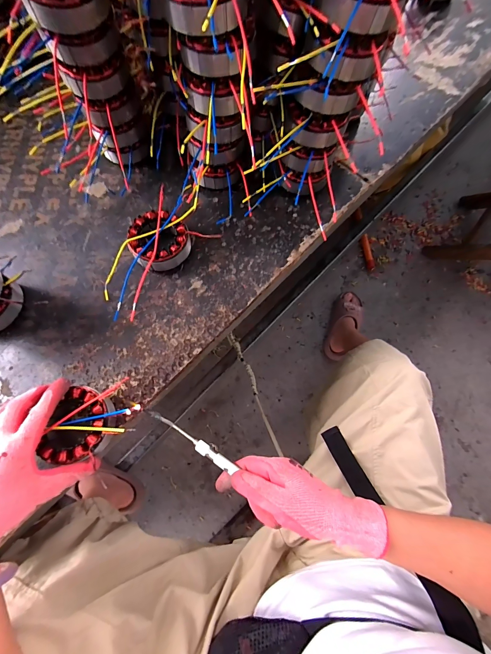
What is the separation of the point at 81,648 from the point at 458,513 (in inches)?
39.50

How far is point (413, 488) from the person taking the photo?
0.42m

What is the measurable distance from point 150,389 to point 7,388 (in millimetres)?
184

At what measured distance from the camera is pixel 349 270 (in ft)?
3.40

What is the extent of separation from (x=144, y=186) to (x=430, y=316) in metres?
0.97

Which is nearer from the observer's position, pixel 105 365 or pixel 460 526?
pixel 460 526

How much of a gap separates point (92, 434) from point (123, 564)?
0.19 meters

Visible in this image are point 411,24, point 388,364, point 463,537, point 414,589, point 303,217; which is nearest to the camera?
point 463,537

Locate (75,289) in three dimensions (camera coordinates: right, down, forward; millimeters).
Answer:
(-250, -53, 409)

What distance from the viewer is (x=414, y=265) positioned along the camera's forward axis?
1.05m

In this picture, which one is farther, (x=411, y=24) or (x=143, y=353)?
(x=411, y=24)

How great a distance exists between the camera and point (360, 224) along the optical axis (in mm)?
964

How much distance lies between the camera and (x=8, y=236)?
1.429 feet

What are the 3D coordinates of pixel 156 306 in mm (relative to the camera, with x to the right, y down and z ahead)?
(-130, -29, 405)

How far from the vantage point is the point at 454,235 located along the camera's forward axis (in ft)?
3.51

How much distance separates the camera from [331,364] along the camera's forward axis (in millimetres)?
922

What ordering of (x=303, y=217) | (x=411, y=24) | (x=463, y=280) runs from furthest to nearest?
(x=463, y=280), (x=411, y=24), (x=303, y=217)

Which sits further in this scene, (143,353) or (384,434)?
(384,434)

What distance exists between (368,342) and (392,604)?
0.51 metres

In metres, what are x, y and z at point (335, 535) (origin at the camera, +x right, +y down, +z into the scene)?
(0.081, 0.189, 0.249)

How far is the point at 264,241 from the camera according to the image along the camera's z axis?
44.8 cm

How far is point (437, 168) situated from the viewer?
45.77 inches

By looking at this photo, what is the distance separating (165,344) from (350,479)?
359mm
